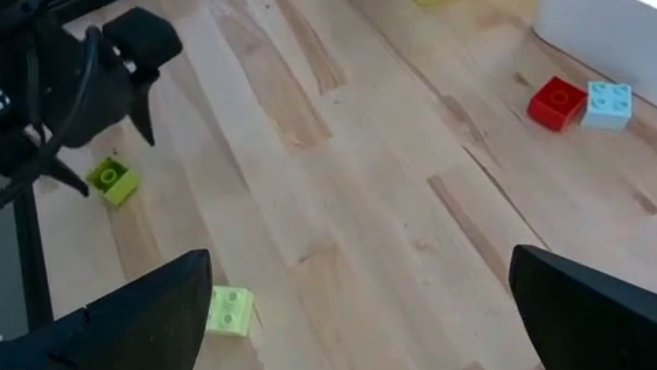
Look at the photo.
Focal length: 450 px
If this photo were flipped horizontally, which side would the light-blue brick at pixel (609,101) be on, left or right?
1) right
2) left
2)
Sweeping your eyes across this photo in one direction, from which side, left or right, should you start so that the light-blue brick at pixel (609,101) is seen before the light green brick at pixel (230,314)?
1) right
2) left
1)
